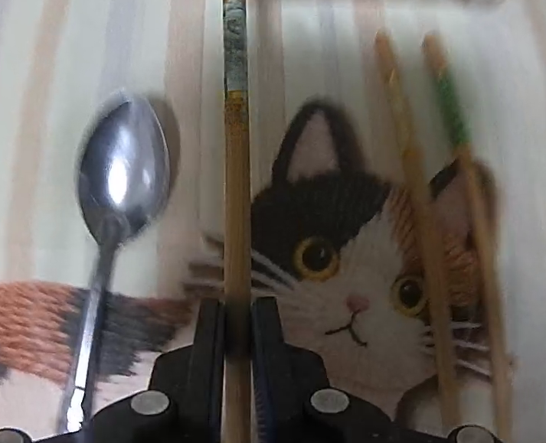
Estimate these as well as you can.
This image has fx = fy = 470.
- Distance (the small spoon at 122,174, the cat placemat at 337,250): 84 millimetres
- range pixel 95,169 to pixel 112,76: 49 millimetres
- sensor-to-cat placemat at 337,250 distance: 177 millimetres
